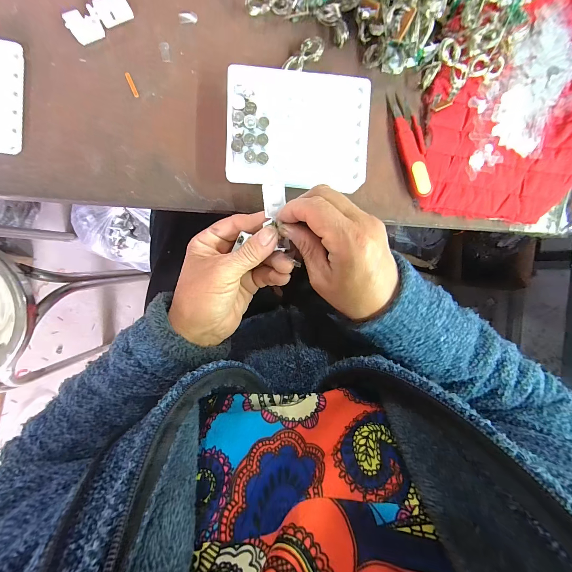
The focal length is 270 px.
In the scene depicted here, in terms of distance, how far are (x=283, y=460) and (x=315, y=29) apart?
390 millimetres

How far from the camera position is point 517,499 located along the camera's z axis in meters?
0.130

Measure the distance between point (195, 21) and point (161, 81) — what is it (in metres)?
0.068

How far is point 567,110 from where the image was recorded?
305 mm

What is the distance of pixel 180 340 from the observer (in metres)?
0.199

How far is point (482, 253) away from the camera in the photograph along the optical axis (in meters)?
0.979

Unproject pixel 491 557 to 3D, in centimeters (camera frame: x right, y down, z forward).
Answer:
(9.2, 12.2, 12.2)

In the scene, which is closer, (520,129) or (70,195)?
(70,195)

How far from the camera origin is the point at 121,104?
0.802 feet

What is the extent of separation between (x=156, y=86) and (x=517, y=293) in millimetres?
1294

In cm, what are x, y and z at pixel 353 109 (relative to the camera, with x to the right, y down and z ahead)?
(6.5, -17.0, 25.5)

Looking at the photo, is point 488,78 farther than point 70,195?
Yes

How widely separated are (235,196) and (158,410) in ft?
0.650

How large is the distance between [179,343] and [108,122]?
21.8cm

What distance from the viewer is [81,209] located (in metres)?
0.689

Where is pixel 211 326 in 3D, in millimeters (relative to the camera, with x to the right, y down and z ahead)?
(-61, 33, 216)

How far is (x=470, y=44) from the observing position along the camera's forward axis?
274 mm

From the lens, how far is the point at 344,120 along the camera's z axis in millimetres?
256

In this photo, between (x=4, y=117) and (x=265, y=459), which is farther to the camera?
(x=4, y=117)

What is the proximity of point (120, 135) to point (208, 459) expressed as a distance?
0.944 feet

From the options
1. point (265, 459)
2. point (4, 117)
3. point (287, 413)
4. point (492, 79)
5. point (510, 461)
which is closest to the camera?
point (510, 461)

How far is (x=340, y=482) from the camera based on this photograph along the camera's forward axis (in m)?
0.164

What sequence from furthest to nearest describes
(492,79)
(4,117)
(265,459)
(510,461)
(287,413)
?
1. (492,79)
2. (4,117)
3. (287,413)
4. (265,459)
5. (510,461)
